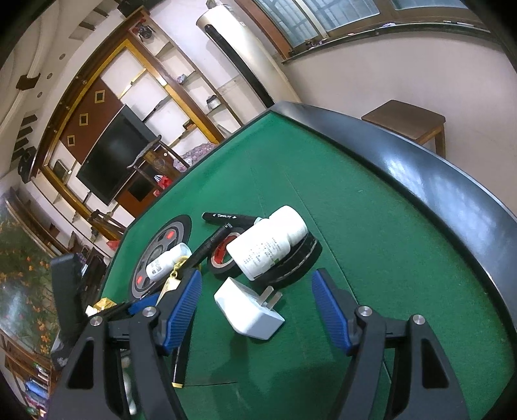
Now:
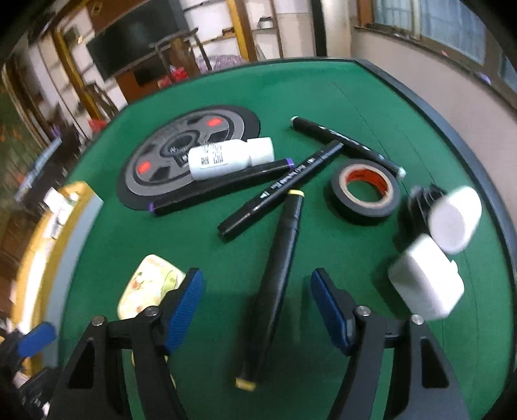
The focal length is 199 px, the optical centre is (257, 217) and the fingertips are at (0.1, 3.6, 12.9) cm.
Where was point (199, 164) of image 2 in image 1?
[151, 274]
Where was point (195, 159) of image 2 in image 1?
[150, 271]
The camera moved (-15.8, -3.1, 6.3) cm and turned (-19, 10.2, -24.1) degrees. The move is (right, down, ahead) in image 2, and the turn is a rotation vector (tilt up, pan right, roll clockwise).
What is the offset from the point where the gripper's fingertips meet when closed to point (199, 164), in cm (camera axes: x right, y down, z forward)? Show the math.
Same point in image 1: (151, 274)
Lens distortion: too large to triangulate
Depth by eye ≈ 17.3 cm
Right of the camera ≈ -5.4 cm
Down from the camera ≈ -4.9 cm
From the fingertips = (right, down, depth) − fingertips = (-5.4, -4.9, 17.3) − (0.1, 3.6, 12.9) = (-5.5, -8.5, 4.4) cm
Is that point where the fingertips would close? no
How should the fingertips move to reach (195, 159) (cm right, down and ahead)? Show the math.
Same point in image 1: (150, 271)
Lens distortion: too large to triangulate
Depth by eye ≈ 17.3 cm
Right of the camera ≈ -5.7 cm
Down from the camera ≈ -5.5 cm
From the fingertips = (right, down, depth) − fingertips = (-5.7, -5.5, 17.3) − (0.1, 3.6, 12.9) = (-5.8, -9.1, 4.4) cm
Is that point where the fingertips would close? no
